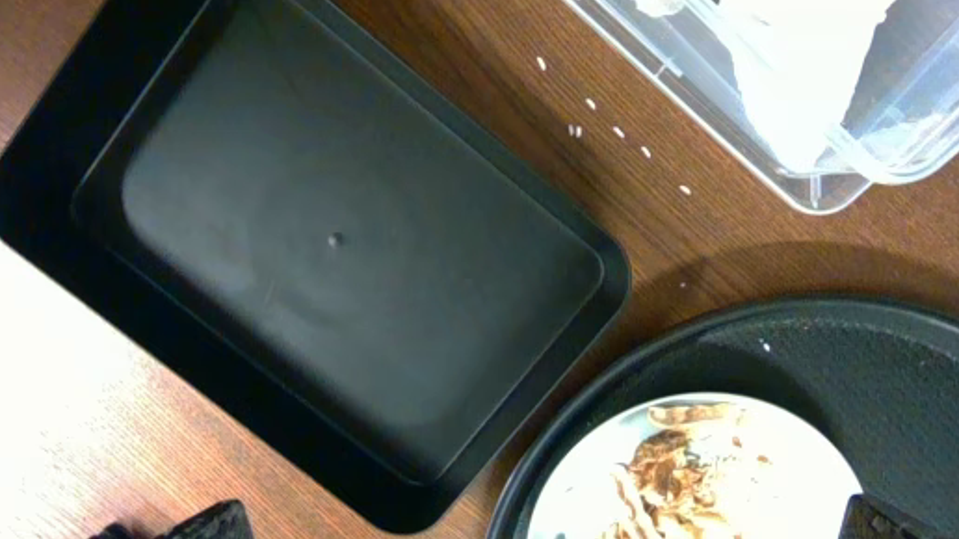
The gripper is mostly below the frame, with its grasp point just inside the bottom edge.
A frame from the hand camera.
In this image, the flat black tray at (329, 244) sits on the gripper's left.
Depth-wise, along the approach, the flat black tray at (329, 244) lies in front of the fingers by 24 centimeters.
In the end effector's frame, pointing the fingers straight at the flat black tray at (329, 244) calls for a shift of 12 centimeters to the left and 4 centimeters down.
